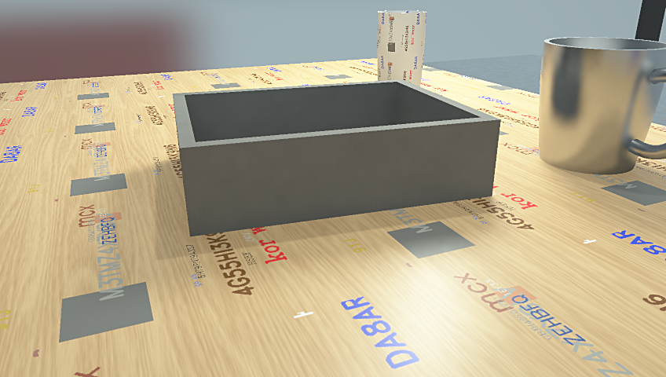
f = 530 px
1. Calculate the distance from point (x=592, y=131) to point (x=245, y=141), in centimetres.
24.3 cm.
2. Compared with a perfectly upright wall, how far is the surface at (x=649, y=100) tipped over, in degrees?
5 deg.
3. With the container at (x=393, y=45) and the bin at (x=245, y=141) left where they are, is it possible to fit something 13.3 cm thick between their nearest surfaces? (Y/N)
Y.
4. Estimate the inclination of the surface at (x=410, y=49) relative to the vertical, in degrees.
1 deg.
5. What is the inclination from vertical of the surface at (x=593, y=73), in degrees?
3 deg.
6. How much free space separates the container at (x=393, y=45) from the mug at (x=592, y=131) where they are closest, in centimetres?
23.8 cm.
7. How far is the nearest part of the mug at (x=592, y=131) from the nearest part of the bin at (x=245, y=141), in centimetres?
7.0 cm.
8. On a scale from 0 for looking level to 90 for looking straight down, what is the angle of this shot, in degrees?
22 deg.
